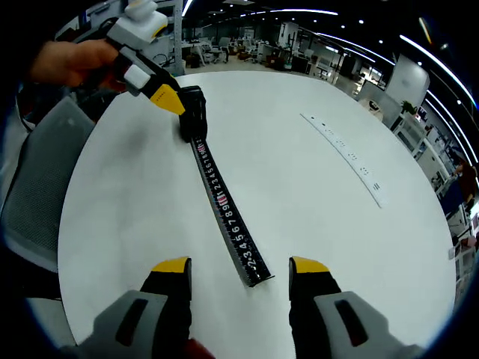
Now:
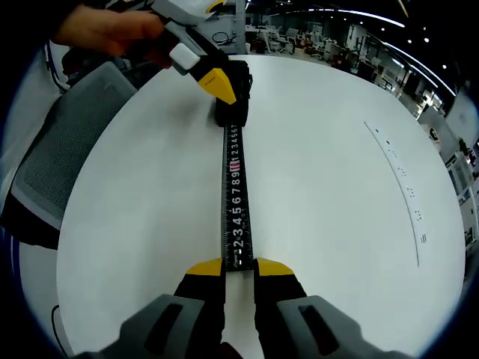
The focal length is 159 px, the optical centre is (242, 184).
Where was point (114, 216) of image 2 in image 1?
[113, 234]
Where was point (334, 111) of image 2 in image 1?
[273, 109]
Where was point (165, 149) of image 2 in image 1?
[143, 166]
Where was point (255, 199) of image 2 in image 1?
[230, 186]
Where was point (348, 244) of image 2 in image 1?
[310, 201]
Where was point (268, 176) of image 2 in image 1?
[234, 168]
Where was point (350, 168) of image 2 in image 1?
[295, 150]
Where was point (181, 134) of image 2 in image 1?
[153, 152]
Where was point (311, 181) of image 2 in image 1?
[267, 165]
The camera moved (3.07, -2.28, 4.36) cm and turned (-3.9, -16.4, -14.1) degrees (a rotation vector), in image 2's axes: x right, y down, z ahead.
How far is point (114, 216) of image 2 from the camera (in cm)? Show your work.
In image 1: (113, 234)
Lens distortion: too large to triangulate
Depth ≈ 14.4 cm
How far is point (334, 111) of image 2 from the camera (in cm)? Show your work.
In image 1: (273, 109)
Lens distortion: too large to triangulate
Depth ≈ 25.4 cm
